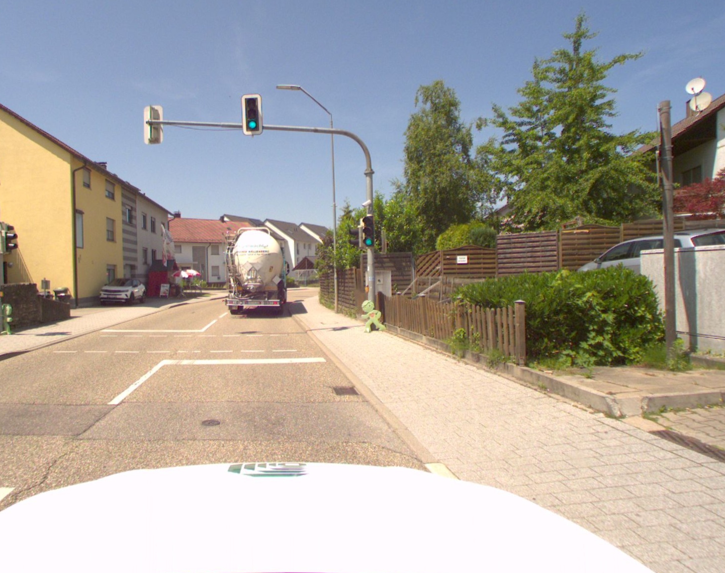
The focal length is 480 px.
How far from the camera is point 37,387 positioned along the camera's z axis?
21.0ft

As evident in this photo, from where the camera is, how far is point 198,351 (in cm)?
1029

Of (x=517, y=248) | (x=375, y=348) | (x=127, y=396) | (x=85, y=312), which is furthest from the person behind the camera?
(x=85, y=312)

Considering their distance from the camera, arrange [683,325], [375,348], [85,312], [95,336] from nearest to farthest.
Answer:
1. [683,325]
2. [375,348]
3. [95,336]
4. [85,312]

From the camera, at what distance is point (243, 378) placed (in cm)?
756

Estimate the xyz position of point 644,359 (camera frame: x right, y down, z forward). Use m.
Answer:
(3.38, 0.90, 6.93)

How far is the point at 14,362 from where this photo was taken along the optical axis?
819 cm

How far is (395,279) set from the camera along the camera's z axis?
57.8 feet

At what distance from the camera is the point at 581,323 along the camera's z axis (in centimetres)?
731

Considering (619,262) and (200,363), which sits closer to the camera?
(619,262)

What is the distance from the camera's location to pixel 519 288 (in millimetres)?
7692

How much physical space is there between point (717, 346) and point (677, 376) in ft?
3.99

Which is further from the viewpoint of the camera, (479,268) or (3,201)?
(3,201)

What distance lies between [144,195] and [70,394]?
116 feet

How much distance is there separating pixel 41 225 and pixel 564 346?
940 inches

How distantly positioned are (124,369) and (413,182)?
18.8 m

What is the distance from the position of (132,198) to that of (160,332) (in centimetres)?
2276

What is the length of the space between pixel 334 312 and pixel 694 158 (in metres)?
17.9

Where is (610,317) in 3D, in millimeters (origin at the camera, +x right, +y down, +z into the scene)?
(3117, 392, 7182)

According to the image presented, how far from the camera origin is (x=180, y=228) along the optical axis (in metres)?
60.0

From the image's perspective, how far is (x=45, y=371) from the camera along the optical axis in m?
7.43

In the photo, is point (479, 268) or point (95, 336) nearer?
point (95, 336)

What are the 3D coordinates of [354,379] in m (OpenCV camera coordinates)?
(-0.19, 1.39, 7.51)
